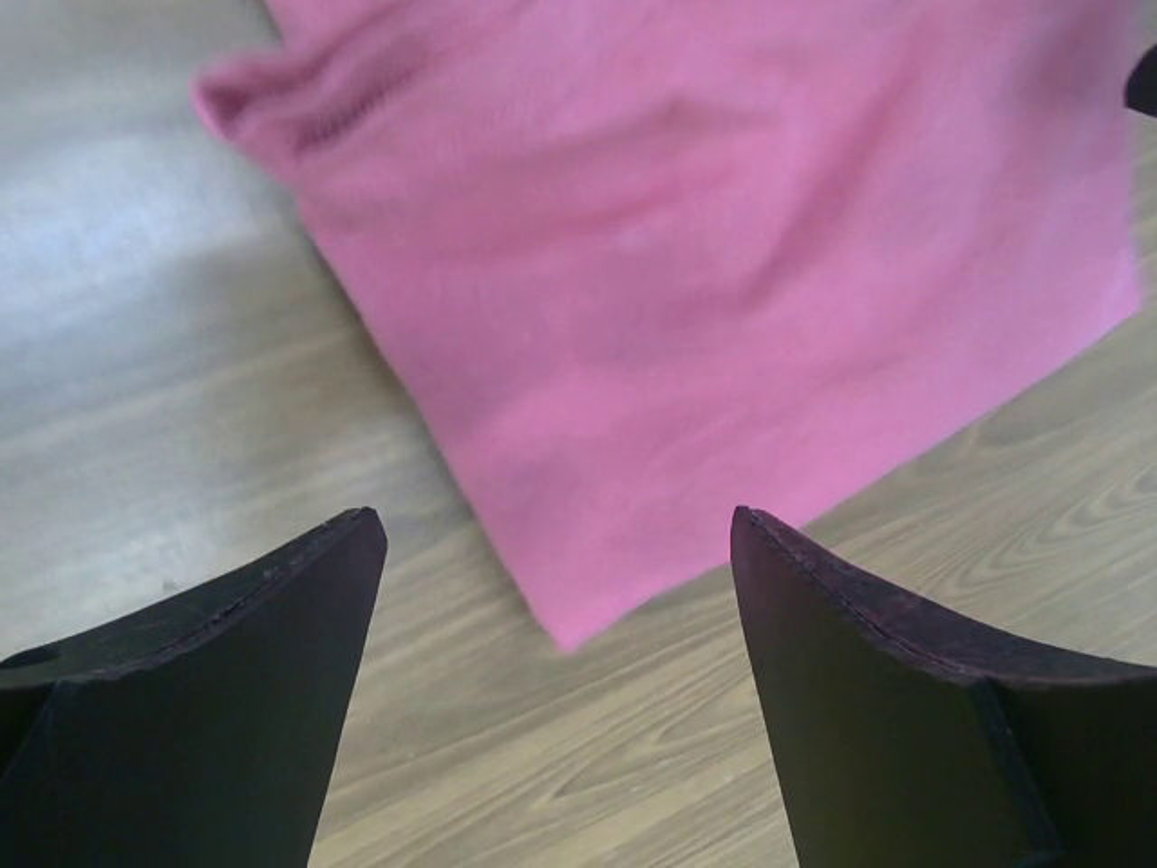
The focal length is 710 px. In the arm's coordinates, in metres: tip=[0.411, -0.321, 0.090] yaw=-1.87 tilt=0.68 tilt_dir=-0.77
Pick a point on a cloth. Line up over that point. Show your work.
Cloth: pixel (684, 261)
Going straight down, the gripper lands at: (492, 447)
Error right in the image ≈ 0.060 m
Error up in the image ≈ 0.050 m
Image right, in the arm's axes = (cos(yaw), sin(yaw)) = (cos(-1.87), sin(-1.87)) = (-0.295, -0.956)
Image up, in the arm's axes = (-sin(yaw), cos(yaw)) = (0.956, -0.295)
Move = error right * image right + error up * image up = 0.060 * (-0.295, -0.956) + 0.050 * (0.956, -0.295) = (0.030, -0.072) m
Target = tip + move = (0.411, -0.321) + (0.030, -0.072) = (0.441, -0.393) m
Length of the move = sqrt(0.030^2 + (-0.072)^2) = 0.078 m
Lined up already (within 0.02 m)? 0.078 >= 0.02, so no
